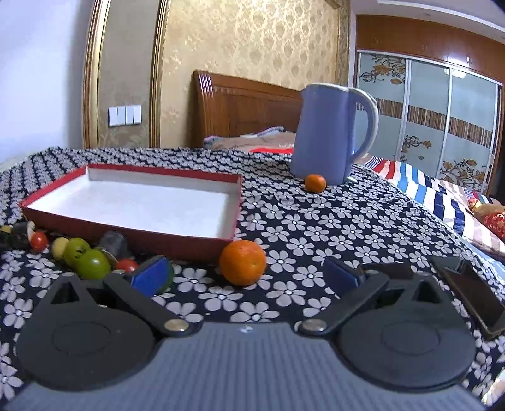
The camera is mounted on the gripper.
As seen in the photo, which lies farther from the camera: the orange or the jug?
Answer: Of the orange and the jug, the one with the larger depth is the jug.
Is the breadth of the orange smaller than 3.5 inches? Yes or no?
Answer: Yes.
The orange at (242, 261) is how far from the jug at (331, 136), in inches?
Answer: Straight-line distance, the jug to the orange: 15.9 inches.
